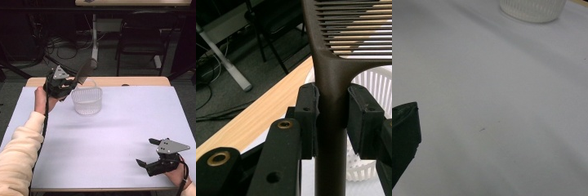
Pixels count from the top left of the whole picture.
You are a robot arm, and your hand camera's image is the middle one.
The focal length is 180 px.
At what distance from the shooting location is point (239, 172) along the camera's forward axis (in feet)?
0.212

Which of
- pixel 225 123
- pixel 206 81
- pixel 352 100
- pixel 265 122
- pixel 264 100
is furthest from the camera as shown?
pixel 206 81

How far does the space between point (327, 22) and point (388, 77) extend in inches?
5.62

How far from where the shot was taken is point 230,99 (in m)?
1.414

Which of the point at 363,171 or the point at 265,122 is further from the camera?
the point at 265,122

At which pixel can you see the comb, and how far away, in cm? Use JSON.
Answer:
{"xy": [331, 77], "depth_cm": 9.7}

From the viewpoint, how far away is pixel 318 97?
3.84 inches

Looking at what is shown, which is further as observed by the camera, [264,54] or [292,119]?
[264,54]

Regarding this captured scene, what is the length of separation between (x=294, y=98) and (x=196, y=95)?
1428 mm

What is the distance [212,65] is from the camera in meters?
1.759

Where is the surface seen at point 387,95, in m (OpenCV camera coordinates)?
(0.124, -0.004, 0.220)

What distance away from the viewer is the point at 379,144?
0.073 metres

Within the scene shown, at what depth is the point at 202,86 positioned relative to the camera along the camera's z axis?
1624 mm

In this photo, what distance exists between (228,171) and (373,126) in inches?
2.31

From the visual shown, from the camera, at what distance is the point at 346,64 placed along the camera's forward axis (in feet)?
0.311

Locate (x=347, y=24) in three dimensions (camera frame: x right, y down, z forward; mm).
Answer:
(31, -42, 99)

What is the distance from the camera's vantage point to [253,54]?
1.692m

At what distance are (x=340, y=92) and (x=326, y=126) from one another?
21 mm
